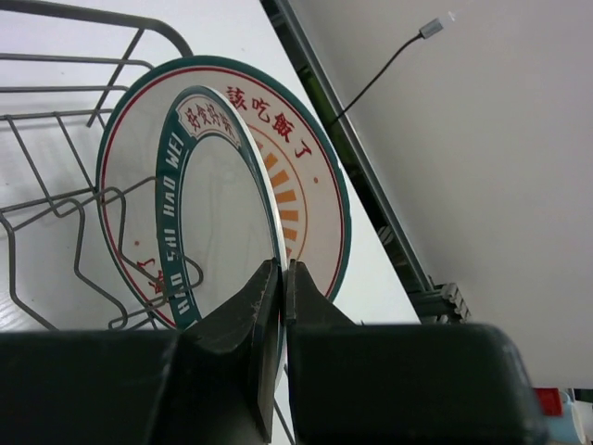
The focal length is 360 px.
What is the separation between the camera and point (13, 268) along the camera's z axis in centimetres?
24.5

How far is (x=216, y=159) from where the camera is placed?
0.605 feet

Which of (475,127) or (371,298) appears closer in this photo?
(371,298)

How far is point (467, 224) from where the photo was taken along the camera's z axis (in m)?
0.757

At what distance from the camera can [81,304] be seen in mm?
269

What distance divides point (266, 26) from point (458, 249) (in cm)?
58.9

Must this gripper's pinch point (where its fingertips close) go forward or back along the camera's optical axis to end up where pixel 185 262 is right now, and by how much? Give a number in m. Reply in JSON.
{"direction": "forward", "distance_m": 0.067}

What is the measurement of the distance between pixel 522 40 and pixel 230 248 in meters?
0.633

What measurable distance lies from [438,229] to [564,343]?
35.2 cm

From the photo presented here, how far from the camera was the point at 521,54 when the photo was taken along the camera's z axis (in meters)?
0.585

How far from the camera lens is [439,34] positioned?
24.98 inches

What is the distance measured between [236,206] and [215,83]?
88 mm

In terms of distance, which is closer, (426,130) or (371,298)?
(371,298)

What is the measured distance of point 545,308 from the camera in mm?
747

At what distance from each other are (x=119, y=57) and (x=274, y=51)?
0.259 m

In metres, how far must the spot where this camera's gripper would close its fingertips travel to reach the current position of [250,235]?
0.031

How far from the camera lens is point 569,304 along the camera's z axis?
72.0 centimetres

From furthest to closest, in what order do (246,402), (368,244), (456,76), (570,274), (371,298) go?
(570,274), (456,76), (368,244), (371,298), (246,402)

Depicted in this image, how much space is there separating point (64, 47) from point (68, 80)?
0.031 metres

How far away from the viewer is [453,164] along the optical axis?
0.718 m

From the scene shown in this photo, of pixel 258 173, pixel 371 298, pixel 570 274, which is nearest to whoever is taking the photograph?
pixel 258 173

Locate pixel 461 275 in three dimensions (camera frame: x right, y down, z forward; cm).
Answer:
(36.5, 11.9, 81.6)

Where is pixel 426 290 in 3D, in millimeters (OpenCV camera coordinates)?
(297, 159, 851)

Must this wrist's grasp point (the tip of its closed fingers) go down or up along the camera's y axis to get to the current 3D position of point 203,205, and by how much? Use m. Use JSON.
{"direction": "up", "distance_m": 0.028}

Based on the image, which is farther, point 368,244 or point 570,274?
point 570,274

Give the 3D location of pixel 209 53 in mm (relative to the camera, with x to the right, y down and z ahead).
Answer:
(-110, -207, 440)

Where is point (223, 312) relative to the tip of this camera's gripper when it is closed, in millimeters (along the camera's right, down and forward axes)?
(-12, 4, -60)
